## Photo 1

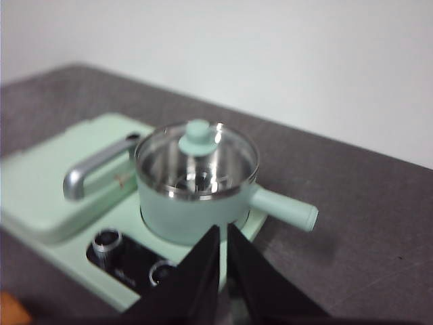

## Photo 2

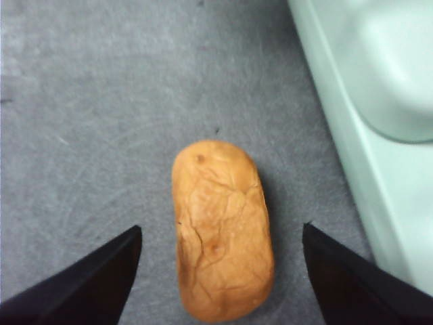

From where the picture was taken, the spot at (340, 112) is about 7 in away.
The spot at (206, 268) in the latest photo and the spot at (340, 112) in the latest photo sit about 4 in from each other.
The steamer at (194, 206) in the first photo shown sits 13 in from the camera.
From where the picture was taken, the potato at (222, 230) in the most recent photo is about 6 in away.
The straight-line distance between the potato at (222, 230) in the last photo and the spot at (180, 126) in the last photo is 4 in.
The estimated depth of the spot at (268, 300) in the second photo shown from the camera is 7 in.
